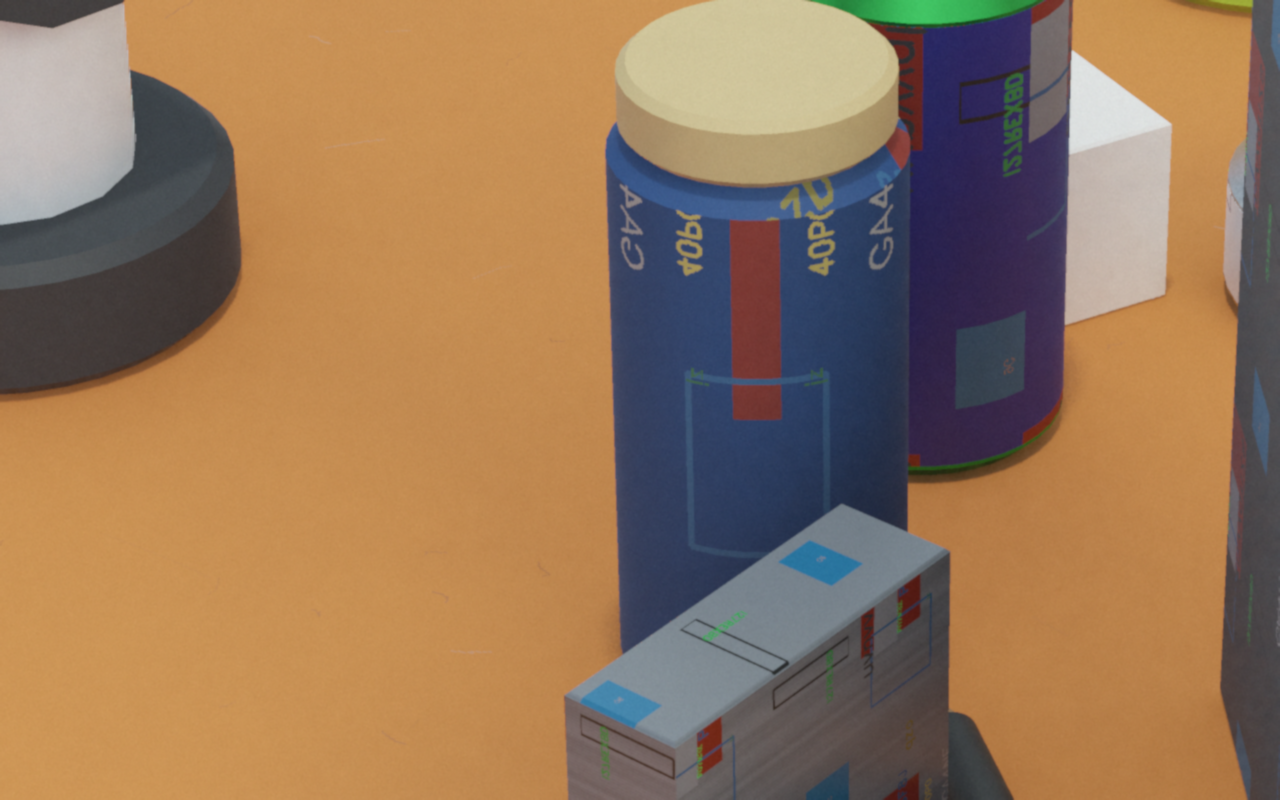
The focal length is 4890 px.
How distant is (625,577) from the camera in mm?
1033

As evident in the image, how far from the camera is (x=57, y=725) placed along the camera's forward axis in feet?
3.419

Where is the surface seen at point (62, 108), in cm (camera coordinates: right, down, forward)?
(-13.5, -6.8, 114.7)

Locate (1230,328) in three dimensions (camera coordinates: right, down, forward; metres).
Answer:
(0.141, -0.017, 1.170)

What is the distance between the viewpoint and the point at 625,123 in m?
0.975

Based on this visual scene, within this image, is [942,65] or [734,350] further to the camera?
[942,65]

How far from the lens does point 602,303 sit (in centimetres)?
118.6

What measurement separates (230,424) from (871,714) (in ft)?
0.802

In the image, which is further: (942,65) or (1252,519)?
(942,65)

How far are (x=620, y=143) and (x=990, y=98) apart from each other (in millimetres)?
114

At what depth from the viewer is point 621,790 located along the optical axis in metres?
0.917

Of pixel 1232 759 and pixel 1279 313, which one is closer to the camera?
pixel 1279 313

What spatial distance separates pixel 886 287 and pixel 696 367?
42 millimetres

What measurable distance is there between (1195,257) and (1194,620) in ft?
0.517

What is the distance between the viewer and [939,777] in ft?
3.216

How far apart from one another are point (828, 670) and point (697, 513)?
0.079 m

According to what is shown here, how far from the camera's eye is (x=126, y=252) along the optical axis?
1.148 m

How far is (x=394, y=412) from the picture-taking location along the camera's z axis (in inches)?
45.13

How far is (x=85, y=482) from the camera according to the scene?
1124 millimetres

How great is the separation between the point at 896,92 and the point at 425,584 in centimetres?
17.8

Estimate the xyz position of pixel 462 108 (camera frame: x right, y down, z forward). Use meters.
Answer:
(-0.046, -0.076, 1.273)

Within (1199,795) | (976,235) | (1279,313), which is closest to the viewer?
(1279,313)

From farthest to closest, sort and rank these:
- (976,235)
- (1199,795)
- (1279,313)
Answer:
1. (976,235)
2. (1199,795)
3. (1279,313)
